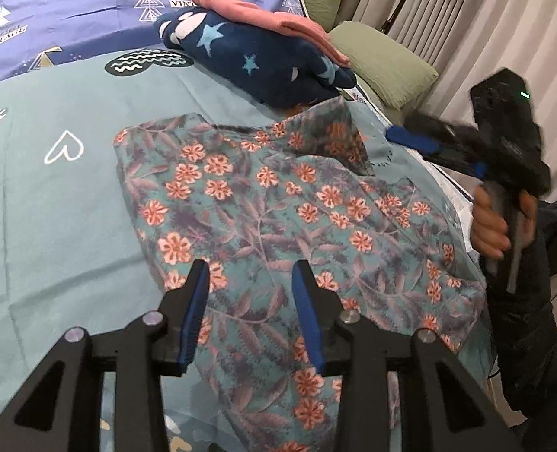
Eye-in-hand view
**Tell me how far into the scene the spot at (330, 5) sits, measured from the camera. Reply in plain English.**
From the lens, the spot at (330, 5) is about 98.3 centimetres away.

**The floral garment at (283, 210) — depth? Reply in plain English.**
The scene depth at the floral garment at (283, 210) is 19.5 centimetres.

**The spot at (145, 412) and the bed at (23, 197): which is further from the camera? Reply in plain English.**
Of the spot at (145, 412) and the bed at (23, 197), the one sitting further away is the bed at (23, 197).

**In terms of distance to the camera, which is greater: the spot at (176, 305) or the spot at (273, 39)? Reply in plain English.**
Ranking the spot at (176, 305) and the spot at (273, 39) by depth, the farther comes out as the spot at (273, 39).

